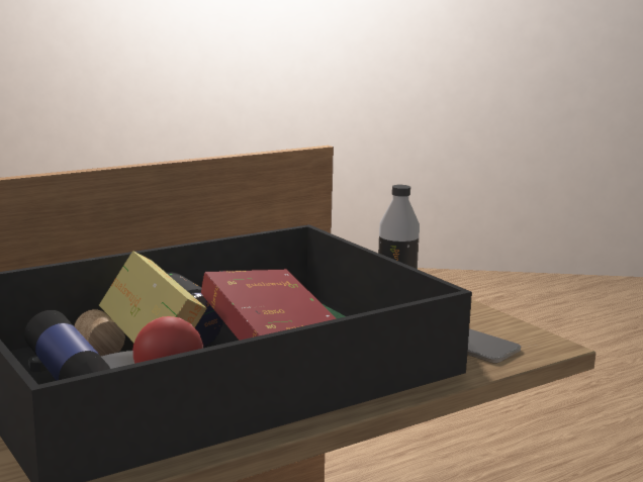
[request] Depth estimate for the cylinder at (100, 331), please. (Unit: meters)
[reply] 1.26m
[request] Work out how far the spot at (443, 411) is from the camera's viewpoint. (Unit: meters)
[reply] 1.20m
[request] If you measured straight from the cylinder at (100, 331) to the book at (261, 301) with a ruler, what would you get, in meters?
[reply] 0.24m
[request] The box at (148, 297) closer than 2m to the lens? Reply YES or NO.
[reply] YES
[request] Which has the lower depth value, the spot at (305, 274) or the spot at (130, 297)?
[reply] The spot at (130, 297)
[request] Of the spot at (394, 382) and the spot at (195, 353), is the latter farther from the camera? Reply YES or NO.
[reply] NO
[request] How much distance separates the camera from the book at (261, 301), in meters?
[reply] 1.21m
[request] What's the depth of the spot at (189, 290) in this frame, in meters?
[reply] 1.30m
